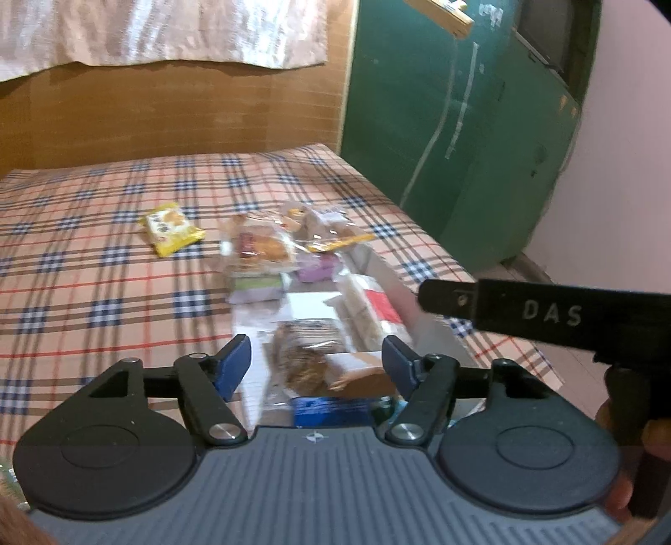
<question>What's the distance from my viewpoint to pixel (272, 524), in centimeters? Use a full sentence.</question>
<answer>The camera is separated from pixel (272, 524) by 3.8 centimeters.</answer>
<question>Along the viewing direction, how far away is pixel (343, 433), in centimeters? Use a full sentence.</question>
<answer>The z-distance from the camera to pixel (343, 433) is 6.4 centimeters.</answer>
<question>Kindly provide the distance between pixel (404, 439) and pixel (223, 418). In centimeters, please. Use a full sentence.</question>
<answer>Measured point to point, pixel (404, 439) and pixel (223, 418) are 4.3 centimeters apart.</answer>
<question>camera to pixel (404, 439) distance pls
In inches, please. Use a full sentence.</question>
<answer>Pixel (404, 439) sits 2.4 inches from the camera.</answer>
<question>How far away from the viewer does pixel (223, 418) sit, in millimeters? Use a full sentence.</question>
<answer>The distance from the camera to pixel (223, 418) is 68 millimeters.</answer>
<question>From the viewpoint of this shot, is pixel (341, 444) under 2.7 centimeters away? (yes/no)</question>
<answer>no</answer>
